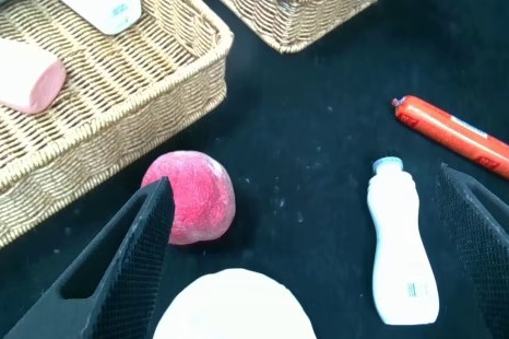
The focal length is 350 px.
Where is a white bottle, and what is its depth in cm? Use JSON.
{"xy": [404, 285], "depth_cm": 25.7}
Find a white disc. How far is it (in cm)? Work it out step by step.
Location: (234, 338)
Opposite edges: (155, 330), (312, 327)
Size in the image = sqrt((312 - 155)^2 + (330 - 327)^2) = 157 px
Physical size: about 10.0 cm
Depth = focal length * physical size / size in the image = 350 * 10.0 / 157 = 22.3 cm
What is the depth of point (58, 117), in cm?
29.7
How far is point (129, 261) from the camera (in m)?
0.086
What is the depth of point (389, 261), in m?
0.267
